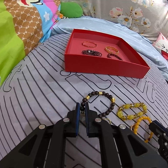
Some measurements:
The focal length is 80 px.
Of the red tray @ (102, 67) and the surface at (26, 48), the one farther from the camera is the surface at (26, 48).
Measured from the camera, the farther of the surface at (73, 104) and the surface at (104, 49) is the surface at (104, 49).
The estimated distance from the surface at (104, 49) to the surface at (26, 48) is 12in.
From the lens, the surface at (105, 56) is about 10in away.
When the surface at (142, 109) and the surface at (88, 150) are compared by distance to the camera, the closer is the surface at (88, 150).
The estimated depth of the surface at (50, 56) from the camera is 8in.
Taking depth into account, the surface at (142, 109) and the red tray @ (102, 67) are 6in apart.
